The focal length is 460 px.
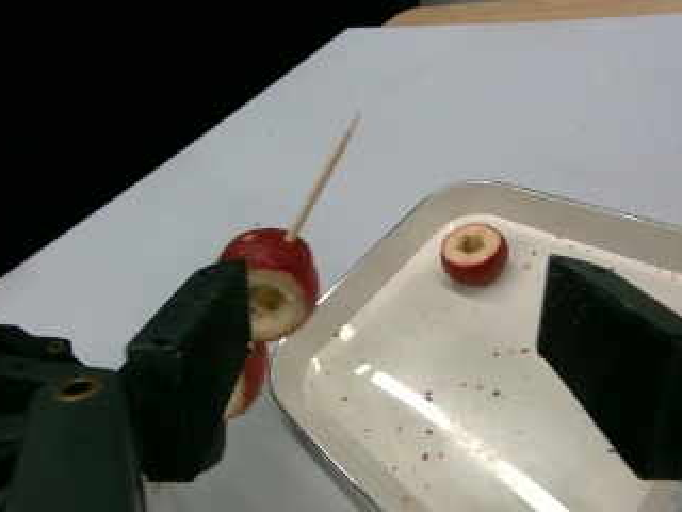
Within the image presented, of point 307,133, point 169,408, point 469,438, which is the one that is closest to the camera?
point 169,408

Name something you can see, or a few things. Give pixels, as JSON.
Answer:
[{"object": "wooden stick", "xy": [322, 178]}]

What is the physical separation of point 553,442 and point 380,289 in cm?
10.7

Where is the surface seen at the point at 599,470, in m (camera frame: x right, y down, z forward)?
(0.081, 0.067, 0.142)

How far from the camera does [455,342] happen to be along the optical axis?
7.67 inches

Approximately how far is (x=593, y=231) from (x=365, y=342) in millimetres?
113

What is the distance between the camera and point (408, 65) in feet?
1.397

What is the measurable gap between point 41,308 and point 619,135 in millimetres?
422

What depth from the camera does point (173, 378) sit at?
0.214 ft

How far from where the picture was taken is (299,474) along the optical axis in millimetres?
185

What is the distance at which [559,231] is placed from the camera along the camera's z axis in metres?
0.212

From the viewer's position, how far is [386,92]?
15.82 inches

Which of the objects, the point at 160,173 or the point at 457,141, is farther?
the point at 160,173

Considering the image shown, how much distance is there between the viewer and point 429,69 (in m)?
0.403

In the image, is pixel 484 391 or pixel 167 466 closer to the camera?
pixel 167 466

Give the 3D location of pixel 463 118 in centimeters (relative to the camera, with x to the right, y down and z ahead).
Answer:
(8.6, -9.7, 32.3)

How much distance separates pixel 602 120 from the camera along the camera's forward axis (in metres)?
0.263

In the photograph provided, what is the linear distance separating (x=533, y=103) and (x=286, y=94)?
277 mm
